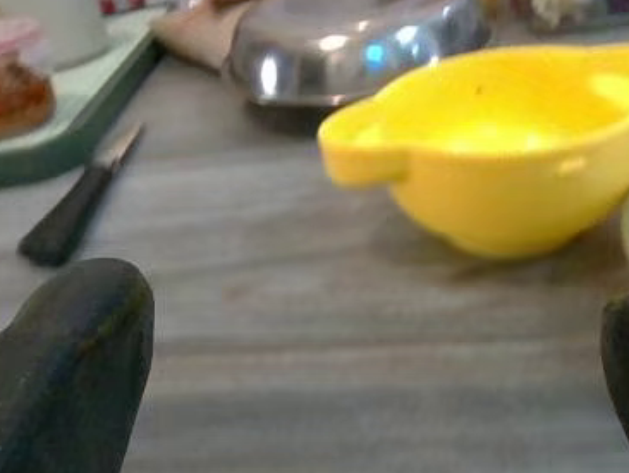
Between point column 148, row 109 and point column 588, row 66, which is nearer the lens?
Point column 588, row 66.
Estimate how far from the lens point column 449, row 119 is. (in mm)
302 mm.
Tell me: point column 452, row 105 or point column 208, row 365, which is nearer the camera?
Point column 208, row 365.
